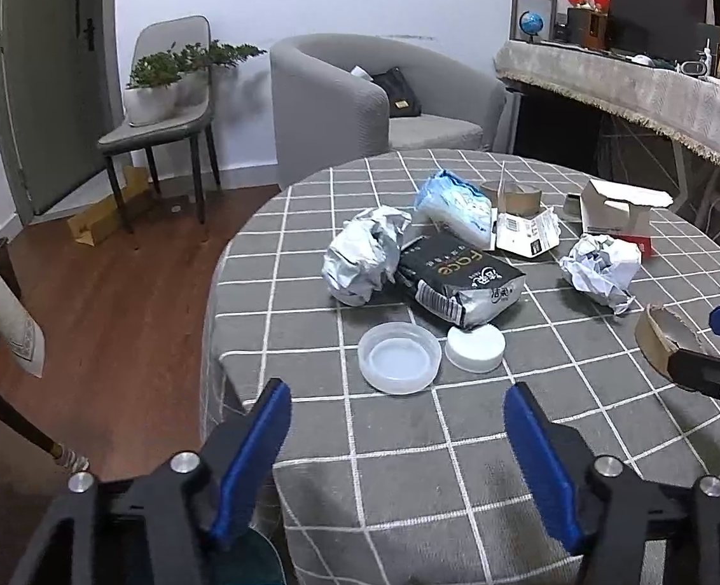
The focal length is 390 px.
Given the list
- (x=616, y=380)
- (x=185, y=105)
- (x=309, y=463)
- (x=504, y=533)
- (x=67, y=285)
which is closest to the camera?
(x=504, y=533)

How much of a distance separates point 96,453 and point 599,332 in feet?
3.01

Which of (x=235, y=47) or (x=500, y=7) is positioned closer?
(x=235, y=47)

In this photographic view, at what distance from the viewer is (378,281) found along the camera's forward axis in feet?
0.69

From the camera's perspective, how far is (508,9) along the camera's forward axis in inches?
52.71

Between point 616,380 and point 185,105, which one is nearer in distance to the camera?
point 616,380

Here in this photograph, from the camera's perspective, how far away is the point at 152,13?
116.9 cm

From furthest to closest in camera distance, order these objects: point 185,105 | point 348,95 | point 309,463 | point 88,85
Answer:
point 88,85
point 185,105
point 348,95
point 309,463

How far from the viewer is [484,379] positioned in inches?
7.20

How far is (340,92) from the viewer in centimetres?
87.4

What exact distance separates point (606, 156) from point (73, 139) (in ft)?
10.02

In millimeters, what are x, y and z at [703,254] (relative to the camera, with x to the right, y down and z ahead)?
(343, -37, 278)

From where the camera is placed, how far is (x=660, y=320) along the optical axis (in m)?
0.19

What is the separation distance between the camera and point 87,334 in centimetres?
94.9

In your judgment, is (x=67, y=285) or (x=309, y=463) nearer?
(x=309, y=463)

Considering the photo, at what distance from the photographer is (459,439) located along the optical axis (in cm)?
15.6

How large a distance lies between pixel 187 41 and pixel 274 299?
1.55 metres

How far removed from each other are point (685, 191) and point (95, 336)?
6.171ft

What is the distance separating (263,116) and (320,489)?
1699 millimetres

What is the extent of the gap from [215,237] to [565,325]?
1.34 meters

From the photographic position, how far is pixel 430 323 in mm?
218

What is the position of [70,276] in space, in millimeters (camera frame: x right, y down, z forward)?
(-1103, -52, 1185)

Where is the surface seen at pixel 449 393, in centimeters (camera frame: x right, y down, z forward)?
(4.2, 4.8, 17.7)
